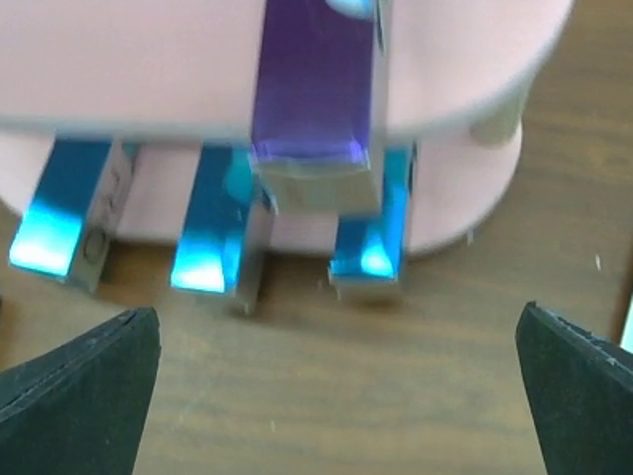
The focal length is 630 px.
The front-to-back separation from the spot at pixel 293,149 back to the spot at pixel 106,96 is 7 cm.
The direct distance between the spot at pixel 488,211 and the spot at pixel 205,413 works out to 23 cm.
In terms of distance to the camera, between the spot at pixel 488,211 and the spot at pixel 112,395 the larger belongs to the spot at pixel 488,211.
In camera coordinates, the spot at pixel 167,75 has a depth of 27 cm.
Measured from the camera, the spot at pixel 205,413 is 42 cm away.
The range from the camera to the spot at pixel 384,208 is 36 cm.
